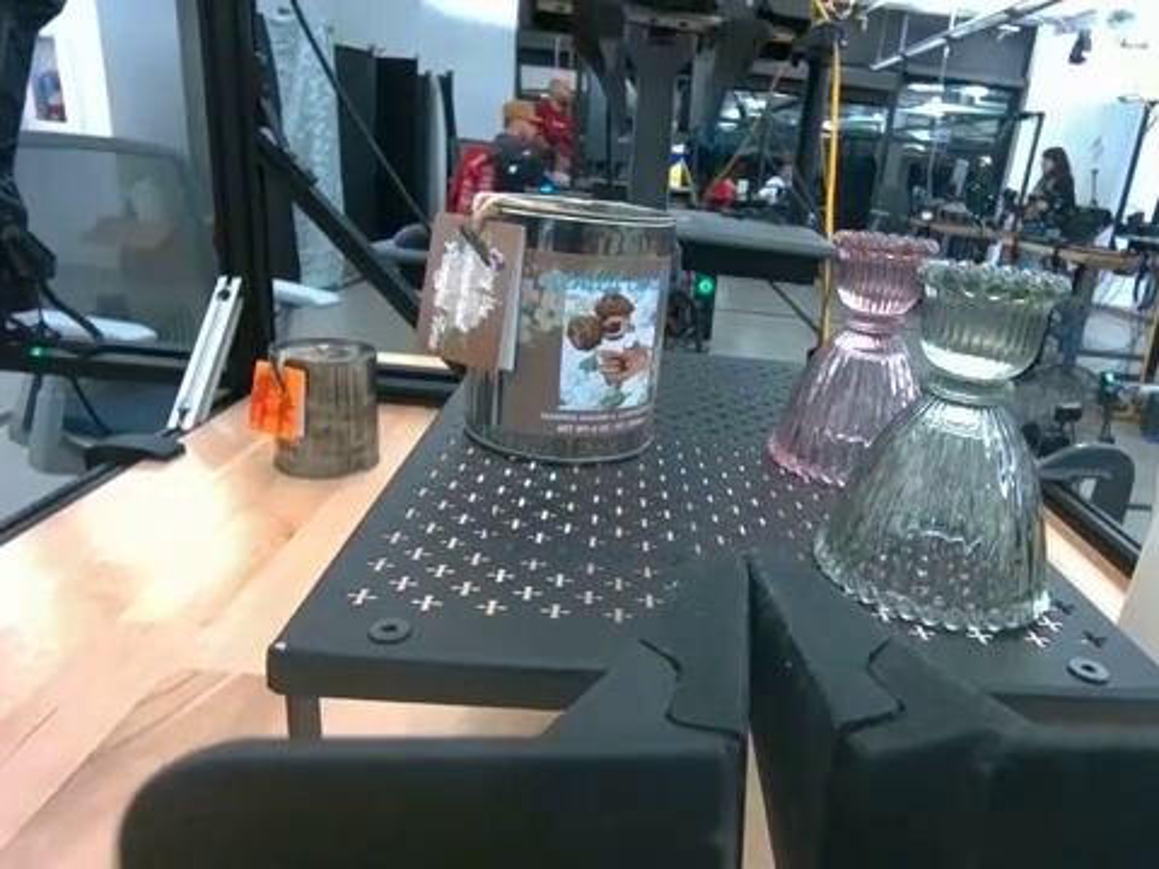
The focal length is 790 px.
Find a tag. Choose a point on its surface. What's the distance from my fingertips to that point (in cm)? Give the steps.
Where the fingertips would meet: at (745, 574), depth ≈ 10.9 cm
Tag: at (276, 411), depth ≈ 55.4 cm
Ahead = object depth − fingertip depth = 55.4 − 10.9 = 44.5 cm
Right of the fingertips ≈ -28.9 cm
Down from the fingertips ≈ -3.9 cm
Distance = √(ahead² + right² + down²) = √(44.5² + (-28.9)² + (-3.9)²) = 53.2 cm
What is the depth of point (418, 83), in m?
4.990
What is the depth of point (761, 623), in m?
0.085
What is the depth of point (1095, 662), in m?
0.201
